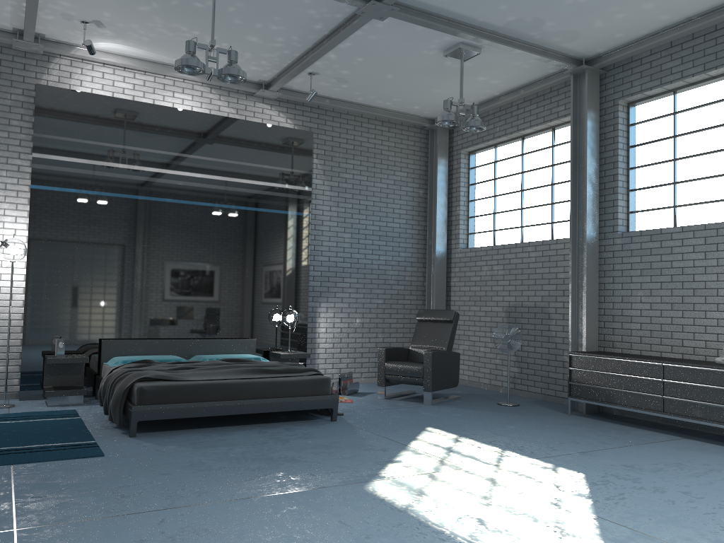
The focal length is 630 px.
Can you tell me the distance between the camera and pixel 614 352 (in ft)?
22.6

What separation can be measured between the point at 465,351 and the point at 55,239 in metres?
5.60

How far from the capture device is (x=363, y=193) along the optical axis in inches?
362

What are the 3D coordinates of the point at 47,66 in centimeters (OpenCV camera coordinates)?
(-360, -235, 716)

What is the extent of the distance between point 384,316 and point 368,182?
1989mm

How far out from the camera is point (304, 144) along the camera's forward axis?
8.57 metres

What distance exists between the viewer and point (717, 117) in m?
6.26

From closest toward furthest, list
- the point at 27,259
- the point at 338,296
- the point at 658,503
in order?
the point at 658,503 < the point at 27,259 < the point at 338,296

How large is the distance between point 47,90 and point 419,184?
5208 millimetres

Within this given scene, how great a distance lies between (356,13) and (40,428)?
15.3 feet

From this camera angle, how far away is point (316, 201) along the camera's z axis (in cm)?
881

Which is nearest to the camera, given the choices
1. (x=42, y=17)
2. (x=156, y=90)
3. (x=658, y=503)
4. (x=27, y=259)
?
(x=658, y=503)

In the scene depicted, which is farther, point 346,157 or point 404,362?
point 346,157

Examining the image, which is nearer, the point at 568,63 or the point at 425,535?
the point at 425,535

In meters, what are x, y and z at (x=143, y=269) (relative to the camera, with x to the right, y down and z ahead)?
(-2.61, -0.02, 7.47)

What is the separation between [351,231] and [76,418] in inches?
178

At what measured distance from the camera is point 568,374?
6.81 m

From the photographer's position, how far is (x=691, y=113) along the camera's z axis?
6.50 m

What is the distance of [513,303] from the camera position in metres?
8.35

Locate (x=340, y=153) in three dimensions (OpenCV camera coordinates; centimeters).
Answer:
(-31, -169, 902)

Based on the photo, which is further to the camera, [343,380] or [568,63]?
[343,380]

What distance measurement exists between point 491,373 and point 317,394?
3469mm

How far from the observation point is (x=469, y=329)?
9.12 m
